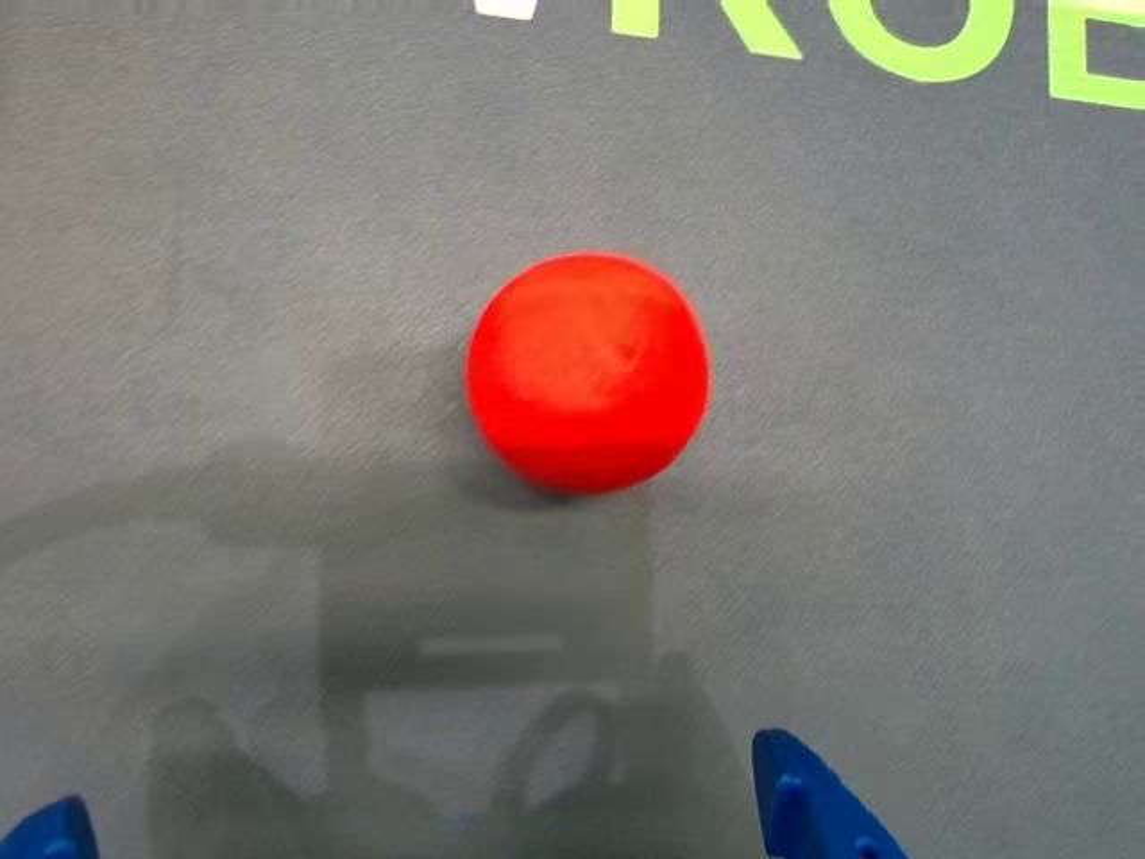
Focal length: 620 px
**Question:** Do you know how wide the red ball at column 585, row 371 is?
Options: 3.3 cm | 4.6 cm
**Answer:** 3.3 cm

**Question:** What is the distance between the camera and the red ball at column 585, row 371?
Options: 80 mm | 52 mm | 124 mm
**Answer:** 80 mm

